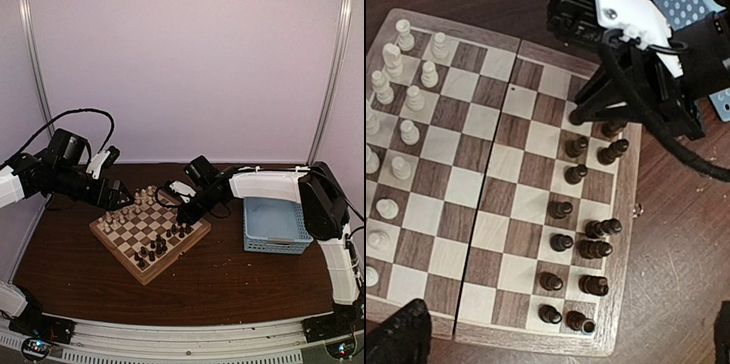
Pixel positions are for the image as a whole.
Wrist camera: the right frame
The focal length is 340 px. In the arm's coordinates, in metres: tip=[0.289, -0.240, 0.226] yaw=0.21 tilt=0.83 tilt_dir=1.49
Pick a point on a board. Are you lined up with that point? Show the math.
Board: at (491, 178)
Where the gripper would land, going straight down: (502, 288)
Gap right in the picture ~ -0.015 m
Gap up in the picture ~ 0.093 m
Picture right, in the arm's axes = (cos(yaw), sin(yaw)) = (cos(0.21), sin(0.21)) = (0.978, 0.208)
Picture up, in the arm's axes = (-sin(yaw), cos(yaw)) = (-0.208, 0.978)
Move = gap right * picture right + gap up * picture up = -0.015 * (0.978, 0.208) + 0.093 * (-0.208, 0.978) = (-0.034, 0.088) m
Goal = tip + move = (0.289, -0.240) + (-0.034, 0.088) = (0.255, -0.152) m
Distance to move = sqrt((-0.034)**2 + 0.088**2) = 0.094 m
Lined up (within 0.02 m)? 0.094 >= 0.02, so no
